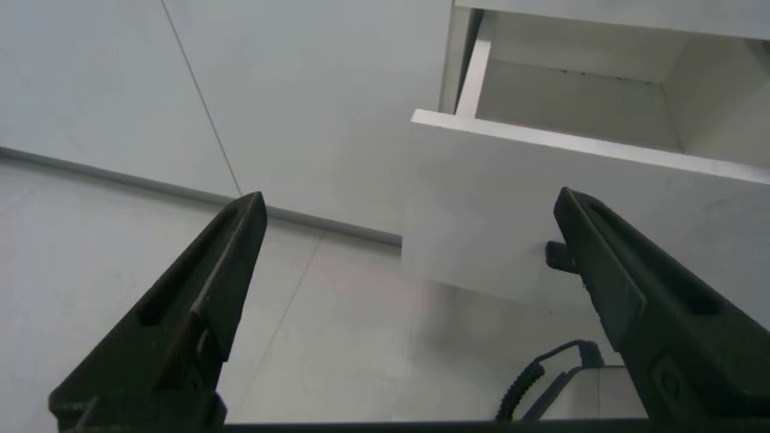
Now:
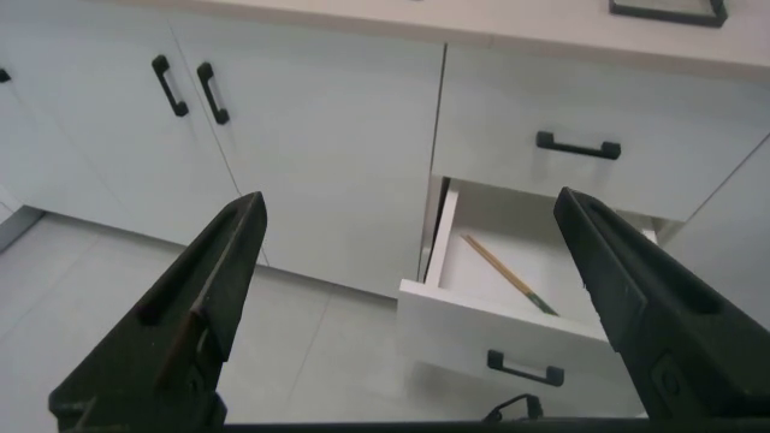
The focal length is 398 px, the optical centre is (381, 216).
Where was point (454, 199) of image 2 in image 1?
[484, 54]
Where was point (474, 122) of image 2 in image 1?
out of view
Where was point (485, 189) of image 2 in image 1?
[517, 81]
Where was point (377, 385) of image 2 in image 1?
[375, 345]
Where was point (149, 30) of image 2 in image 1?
out of view
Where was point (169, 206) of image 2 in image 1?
[112, 114]
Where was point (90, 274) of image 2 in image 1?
[28, 218]
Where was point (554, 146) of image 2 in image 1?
out of view
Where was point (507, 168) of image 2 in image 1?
out of view
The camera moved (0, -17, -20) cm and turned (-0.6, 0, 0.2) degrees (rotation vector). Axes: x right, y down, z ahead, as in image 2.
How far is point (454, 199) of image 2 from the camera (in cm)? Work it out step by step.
Match in image 1: (484, 54)
Lens distortion: small
With the camera's turn undone = (484, 54) rotated by (0.6, 0, -0.2) degrees = (484, 49)
Disparity in y = 49 − 199 = -150 px
Pixels from centre = 49 − 216 = -167 px
Depth = (focal length × move down − pixels from centre × move ahead) / disparity = (398 × (-17) − (-167) × (-20)) / (-150) = (-6766 − 3340) / (-150) = -10106 / (-150) = 67.4 cm
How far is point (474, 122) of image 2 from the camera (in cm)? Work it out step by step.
Match in image 1: out of view, so can't triangulate
Depth by eye ≈ 54.9 cm
